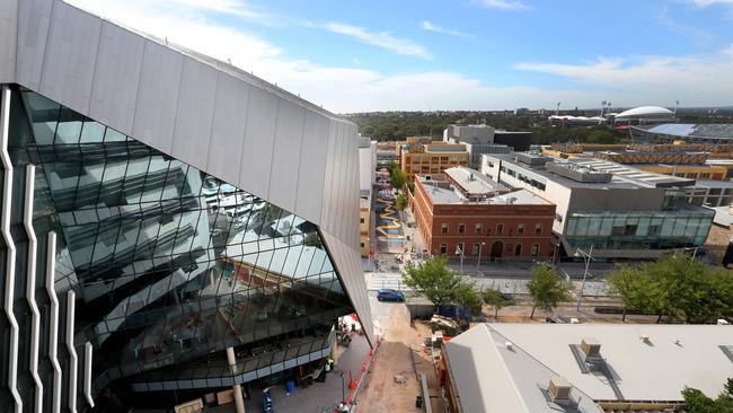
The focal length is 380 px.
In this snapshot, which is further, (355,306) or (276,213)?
(355,306)

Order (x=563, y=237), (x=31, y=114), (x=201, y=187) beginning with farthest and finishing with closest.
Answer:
(x=563, y=237)
(x=201, y=187)
(x=31, y=114)

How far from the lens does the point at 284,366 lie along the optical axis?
2781 cm

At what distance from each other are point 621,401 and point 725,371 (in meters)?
9.00

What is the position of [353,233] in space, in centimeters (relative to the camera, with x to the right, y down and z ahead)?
(-101, 206, 2936)

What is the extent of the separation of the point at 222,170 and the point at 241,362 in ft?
52.1

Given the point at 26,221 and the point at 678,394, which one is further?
the point at 678,394

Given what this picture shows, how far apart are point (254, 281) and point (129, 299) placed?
6.79 metres

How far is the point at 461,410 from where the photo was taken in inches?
937

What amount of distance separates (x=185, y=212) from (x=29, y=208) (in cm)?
591

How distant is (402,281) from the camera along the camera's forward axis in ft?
158

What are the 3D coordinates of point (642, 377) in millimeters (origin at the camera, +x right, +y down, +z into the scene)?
(18573, 11509, 25438)

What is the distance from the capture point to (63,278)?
17531mm

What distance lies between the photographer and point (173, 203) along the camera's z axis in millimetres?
18547

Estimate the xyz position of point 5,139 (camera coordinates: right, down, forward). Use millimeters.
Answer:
(-12816, -2379, 13391)

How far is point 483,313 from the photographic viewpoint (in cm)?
4128

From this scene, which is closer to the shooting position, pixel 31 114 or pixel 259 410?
pixel 31 114

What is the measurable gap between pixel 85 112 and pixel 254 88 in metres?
7.11

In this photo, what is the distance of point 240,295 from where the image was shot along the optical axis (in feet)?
77.2

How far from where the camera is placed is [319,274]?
24.8m

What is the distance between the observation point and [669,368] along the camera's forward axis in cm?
2622

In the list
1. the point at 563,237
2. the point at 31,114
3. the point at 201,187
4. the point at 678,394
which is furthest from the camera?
the point at 563,237

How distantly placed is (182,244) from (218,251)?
1.87 m
